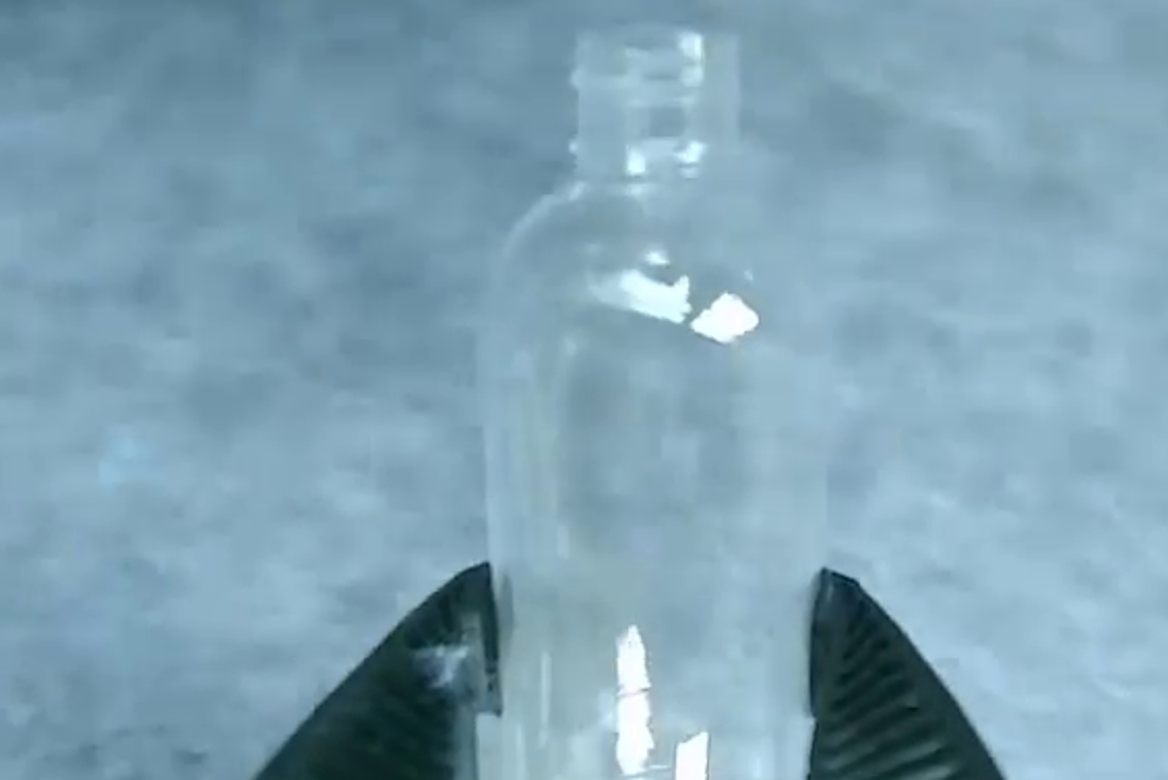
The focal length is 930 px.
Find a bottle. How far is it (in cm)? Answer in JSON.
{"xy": [654, 466], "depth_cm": 13.7}
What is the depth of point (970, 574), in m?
0.163
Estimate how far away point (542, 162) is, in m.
0.136
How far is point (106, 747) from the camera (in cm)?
17.1
